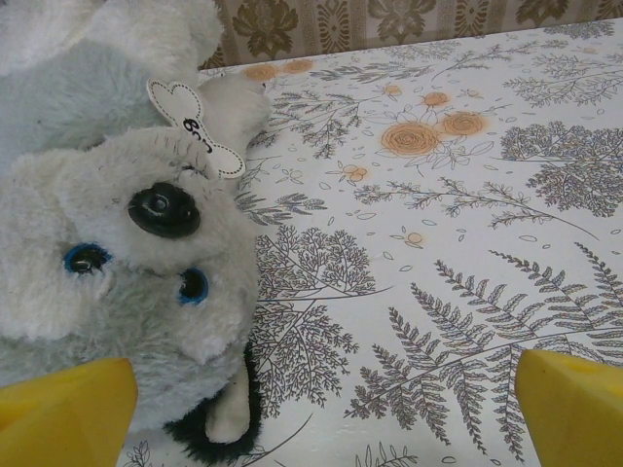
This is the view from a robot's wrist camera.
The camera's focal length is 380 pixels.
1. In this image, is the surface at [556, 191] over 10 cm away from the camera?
yes
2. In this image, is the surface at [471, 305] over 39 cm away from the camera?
no
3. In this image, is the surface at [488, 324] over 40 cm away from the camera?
no
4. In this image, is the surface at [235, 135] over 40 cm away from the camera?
no
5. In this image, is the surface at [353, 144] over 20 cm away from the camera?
yes
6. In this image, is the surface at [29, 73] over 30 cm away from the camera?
no
